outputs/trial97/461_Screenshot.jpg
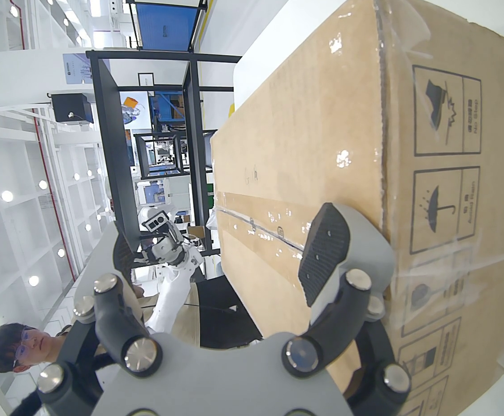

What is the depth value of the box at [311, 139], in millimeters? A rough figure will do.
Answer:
116
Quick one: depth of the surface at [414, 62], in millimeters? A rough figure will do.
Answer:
76
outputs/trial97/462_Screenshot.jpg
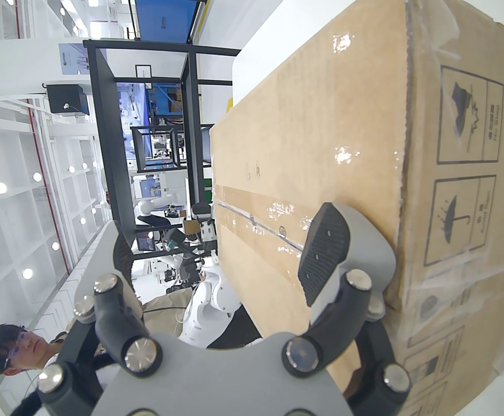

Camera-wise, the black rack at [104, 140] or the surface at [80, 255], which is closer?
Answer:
black rack at [104, 140]
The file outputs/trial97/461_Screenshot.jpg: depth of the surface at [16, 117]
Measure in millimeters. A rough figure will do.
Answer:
3198
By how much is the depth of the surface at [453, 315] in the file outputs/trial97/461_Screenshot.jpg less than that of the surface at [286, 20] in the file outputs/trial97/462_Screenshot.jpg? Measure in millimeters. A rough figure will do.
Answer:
278
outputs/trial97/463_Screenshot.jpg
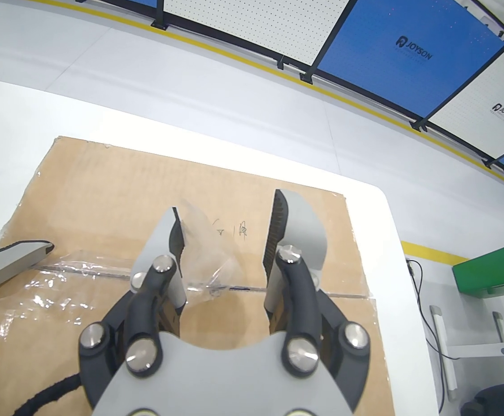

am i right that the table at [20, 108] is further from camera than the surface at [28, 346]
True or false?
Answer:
true
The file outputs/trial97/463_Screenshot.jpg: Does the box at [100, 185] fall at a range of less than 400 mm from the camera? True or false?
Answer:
true
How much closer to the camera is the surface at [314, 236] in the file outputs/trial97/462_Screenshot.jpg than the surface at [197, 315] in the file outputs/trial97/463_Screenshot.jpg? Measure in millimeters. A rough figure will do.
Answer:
59
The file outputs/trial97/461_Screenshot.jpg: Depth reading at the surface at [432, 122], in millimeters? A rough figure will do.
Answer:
82
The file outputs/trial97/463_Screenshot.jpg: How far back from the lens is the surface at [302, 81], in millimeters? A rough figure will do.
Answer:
2156
